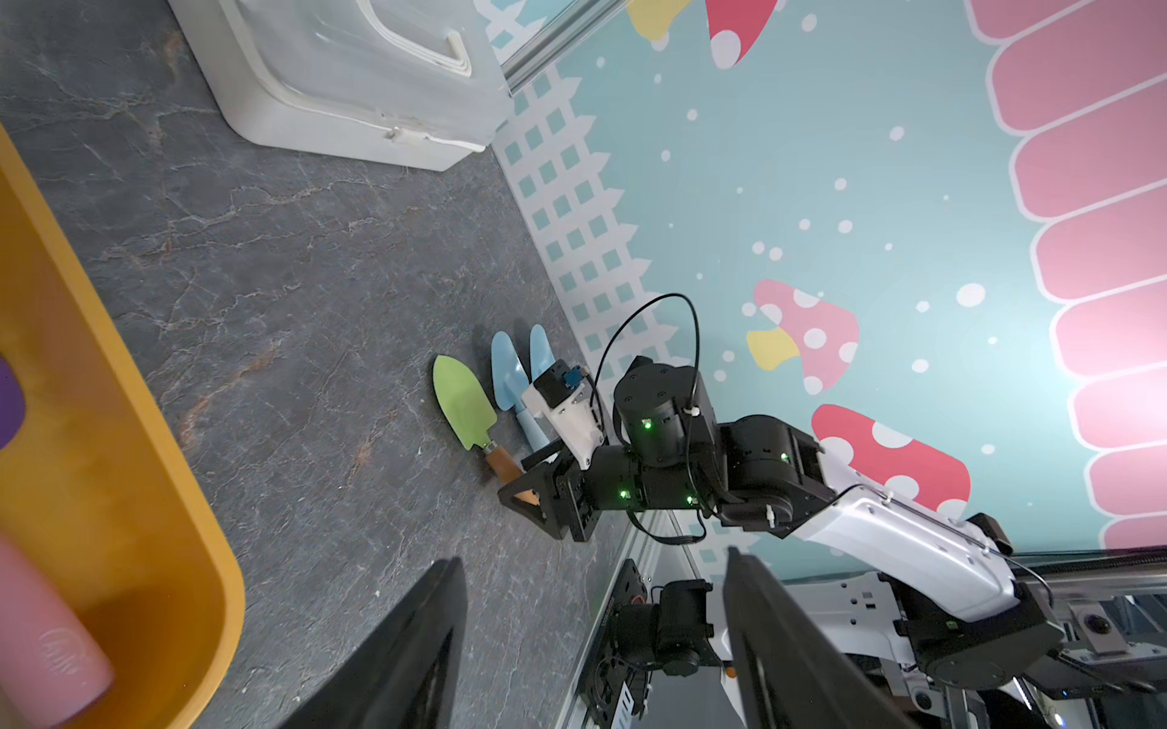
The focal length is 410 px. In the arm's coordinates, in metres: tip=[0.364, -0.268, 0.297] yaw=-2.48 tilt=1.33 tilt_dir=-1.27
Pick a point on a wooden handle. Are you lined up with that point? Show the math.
Wooden handle: at (504, 466)
Going straight down, the gripper lands at: (216, 643)
Error right in the picture ≈ 0.212 m
Error up in the picture ≈ 0.172 m
Picture right, in the arm's axes = (cos(yaw), sin(yaw)) = (cos(-2.48), sin(-2.48)) = (-0.789, -0.614)
Picture up, in the arm's axes = (-sin(yaw), cos(yaw)) = (0.614, -0.789)
Move = error right · picture right + error up · picture up = 0.212 · (-0.789, -0.614) + 0.172 · (0.614, -0.789) = (-0.062, -0.266) m
Target = tip + move = (0.364, -0.268) + (-0.062, -0.266) = (0.302, -0.534) m
Length of the move = √((-0.062)² + (-0.266)²) = 0.273 m
Lined up (within 0.02 m)? 0.273 ≥ 0.02, so no
